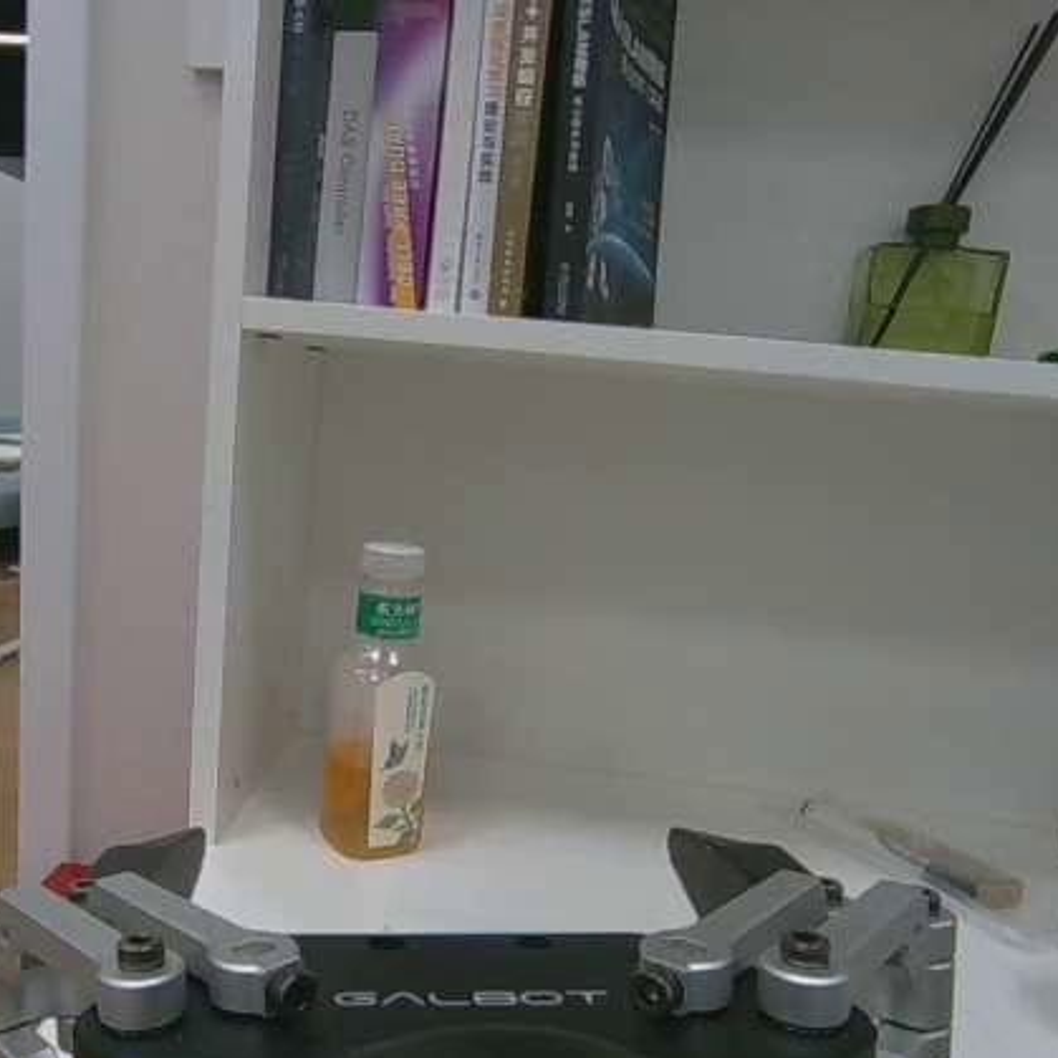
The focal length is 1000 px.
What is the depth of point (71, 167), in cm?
81.1
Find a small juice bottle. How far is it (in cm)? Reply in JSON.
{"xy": [380, 695], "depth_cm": 62.2}
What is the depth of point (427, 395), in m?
0.807
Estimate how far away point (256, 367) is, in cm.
62.1
